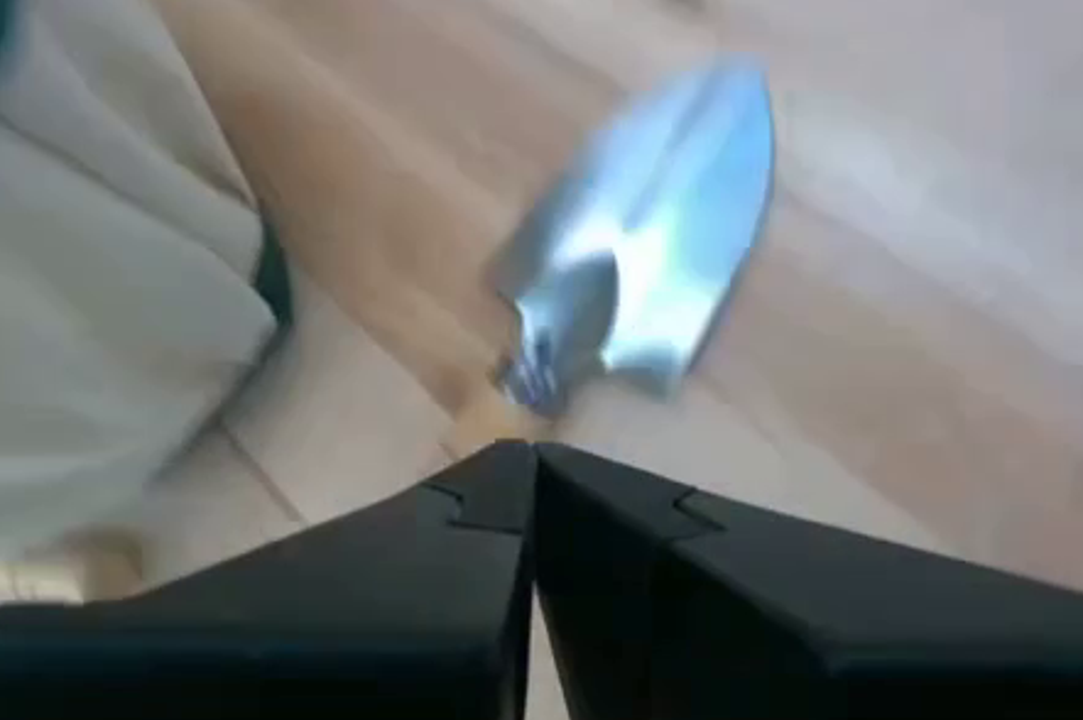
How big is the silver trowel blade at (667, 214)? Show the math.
Real span ≈ 7.1 cm
Opposite edges: (551, 367), (765, 87)
Apparent span = √((765 − 551)² + (367 − 87)²) = 352 px
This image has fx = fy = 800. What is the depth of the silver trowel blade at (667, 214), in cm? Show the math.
Distance from the camera = focal length × real span ÷ apparent span = 800 × 7.1 ÷ 352 = 16.1 cm
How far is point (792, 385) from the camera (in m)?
0.150
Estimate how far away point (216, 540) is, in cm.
20.2
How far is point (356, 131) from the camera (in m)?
0.201
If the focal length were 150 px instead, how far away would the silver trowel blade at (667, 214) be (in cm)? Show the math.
Distance from the camera = focal length × real span ÷ apparent span = 150 × 7.1 ÷ 352 = 3.0 cm
